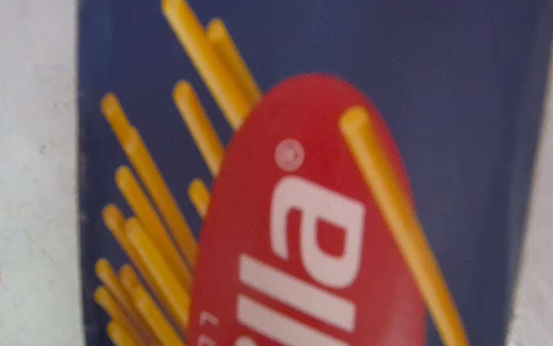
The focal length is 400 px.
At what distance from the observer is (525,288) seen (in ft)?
0.281

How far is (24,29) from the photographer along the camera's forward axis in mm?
95

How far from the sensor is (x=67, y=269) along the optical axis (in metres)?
0.097

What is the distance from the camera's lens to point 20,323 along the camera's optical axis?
0.099 meters

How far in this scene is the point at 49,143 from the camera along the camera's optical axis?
0.314 ft

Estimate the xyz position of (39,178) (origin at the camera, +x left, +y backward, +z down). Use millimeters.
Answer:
(57, -96, 2)

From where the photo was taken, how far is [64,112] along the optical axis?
9.5 cm

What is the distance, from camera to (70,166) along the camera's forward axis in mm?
95

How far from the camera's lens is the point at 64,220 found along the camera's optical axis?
0.315ft

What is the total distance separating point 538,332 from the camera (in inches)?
3.37
